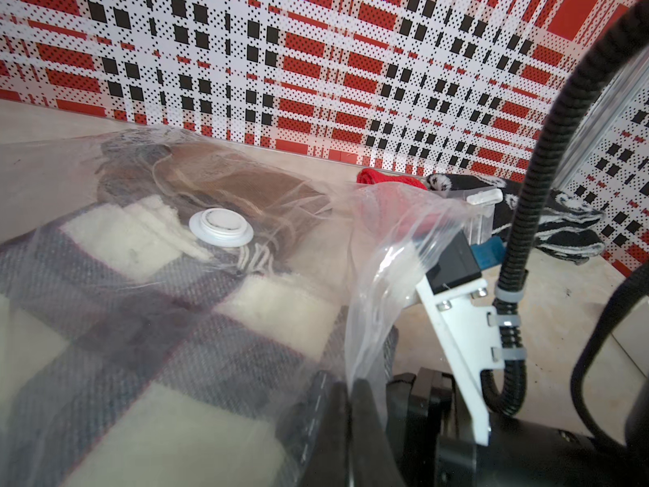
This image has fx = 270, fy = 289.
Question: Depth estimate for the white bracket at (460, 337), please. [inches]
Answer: 4.7 in

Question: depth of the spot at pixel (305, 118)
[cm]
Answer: 56.6 cm

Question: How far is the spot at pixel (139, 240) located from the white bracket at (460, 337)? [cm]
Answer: 23.3 cm

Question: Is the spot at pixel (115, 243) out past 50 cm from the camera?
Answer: No

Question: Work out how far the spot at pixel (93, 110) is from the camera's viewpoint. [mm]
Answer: 512 mm

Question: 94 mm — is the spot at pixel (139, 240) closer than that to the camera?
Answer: No

